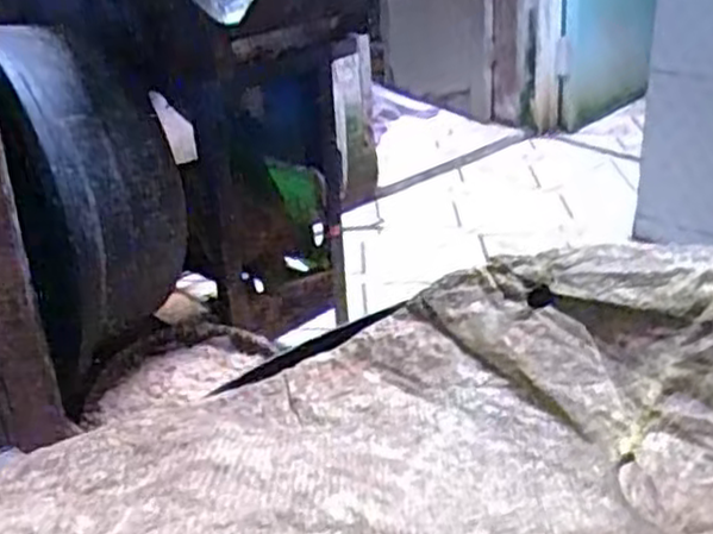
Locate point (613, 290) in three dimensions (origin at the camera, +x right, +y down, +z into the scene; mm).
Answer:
(137, 13, 473)

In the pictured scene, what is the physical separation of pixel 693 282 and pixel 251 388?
236 mm

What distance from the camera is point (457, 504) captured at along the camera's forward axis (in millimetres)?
352

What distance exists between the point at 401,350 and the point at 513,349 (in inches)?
2.31

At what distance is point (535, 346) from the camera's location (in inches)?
18.10

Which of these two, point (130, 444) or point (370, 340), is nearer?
point (130, 444)

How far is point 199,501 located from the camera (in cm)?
27.2

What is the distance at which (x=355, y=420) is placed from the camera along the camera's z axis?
0.412 metres

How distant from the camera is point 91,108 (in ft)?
4.059

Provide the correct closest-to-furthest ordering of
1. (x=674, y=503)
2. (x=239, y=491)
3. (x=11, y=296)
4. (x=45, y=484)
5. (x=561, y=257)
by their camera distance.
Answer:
(x=239, y=491) → (x=45, y=484) → (x=674, y=503) → (x=561, y=257) → (x=11, y=296)

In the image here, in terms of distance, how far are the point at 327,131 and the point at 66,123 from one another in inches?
22.01

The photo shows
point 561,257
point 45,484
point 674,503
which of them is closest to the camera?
point 45,484

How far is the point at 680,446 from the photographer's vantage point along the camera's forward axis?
409 millimetres

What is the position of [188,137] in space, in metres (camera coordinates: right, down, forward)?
(-0.332, -0.256, 1.702)

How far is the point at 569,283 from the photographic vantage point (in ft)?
1.596

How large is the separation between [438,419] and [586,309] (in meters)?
0.108

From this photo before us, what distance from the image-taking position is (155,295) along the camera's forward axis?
5.494 feet

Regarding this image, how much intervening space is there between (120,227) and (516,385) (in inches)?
45.40

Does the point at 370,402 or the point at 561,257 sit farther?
the point at 561,257

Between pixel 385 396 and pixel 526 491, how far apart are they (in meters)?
0.089

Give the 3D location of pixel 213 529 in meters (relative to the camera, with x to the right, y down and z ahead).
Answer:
(-0.042, 0.077, 0.255)

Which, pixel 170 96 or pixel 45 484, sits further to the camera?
pixel 170 96

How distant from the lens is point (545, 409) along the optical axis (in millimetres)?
434
